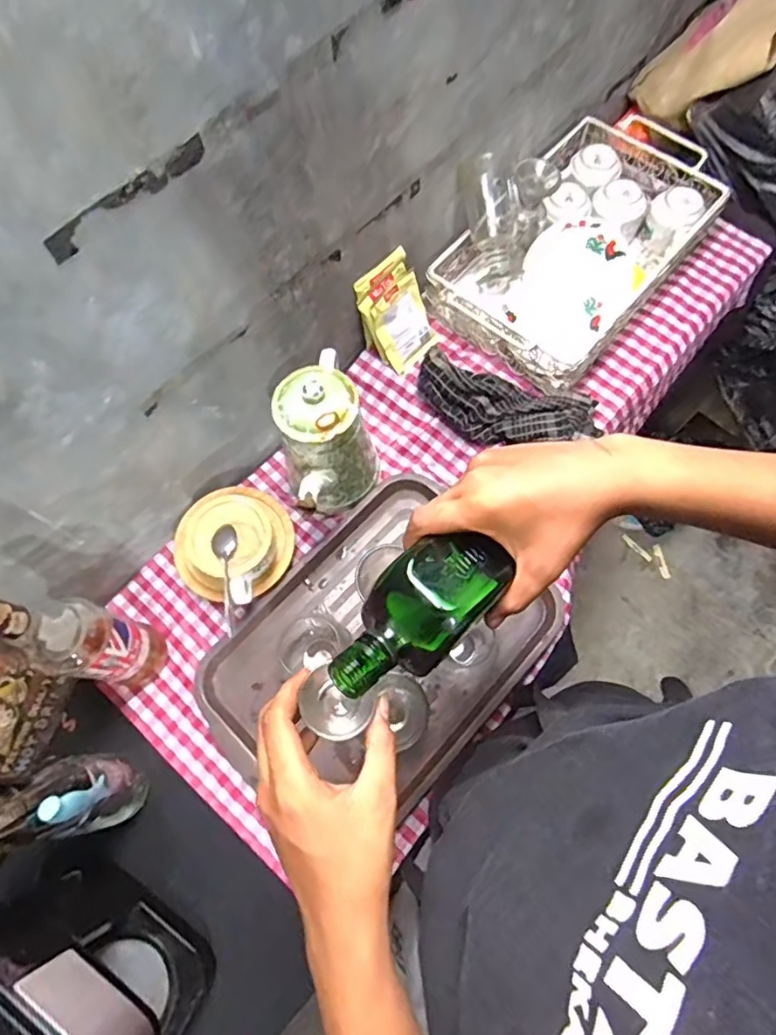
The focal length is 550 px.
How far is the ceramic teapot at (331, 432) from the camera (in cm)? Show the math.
Endpoints: (303, 367), (346, 511)
Physical span ≈ 18.6 cm
Apparent span = √((346 - 303)² + (511 - 367)²) = 150 px
Depth = focal length · physical span / apparent span = 550 · 18.6 / 150 = 68.2 cm
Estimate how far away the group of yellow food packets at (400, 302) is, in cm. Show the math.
Endpoints: (373, 268), (410, 371)
Physical span ≈ 15.5 cm
Apparent span = √((410 - 373)² + (371 - 268)²) = 109 px
Depth = focal length · physical span / apparent span = 550 · 15.5 / 109 = 78.2 cm
